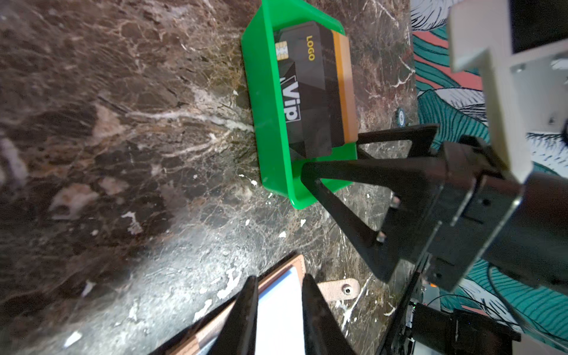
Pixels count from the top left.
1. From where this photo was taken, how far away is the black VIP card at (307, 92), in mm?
approx. 144 mm
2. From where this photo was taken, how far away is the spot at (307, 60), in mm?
approx. 142 mm
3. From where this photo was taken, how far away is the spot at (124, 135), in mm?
approx. 103 mm
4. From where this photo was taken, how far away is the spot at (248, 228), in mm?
approx. 154 mm
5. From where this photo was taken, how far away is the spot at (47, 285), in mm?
approx. 85 mm
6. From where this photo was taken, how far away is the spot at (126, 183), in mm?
approx. 104 mm
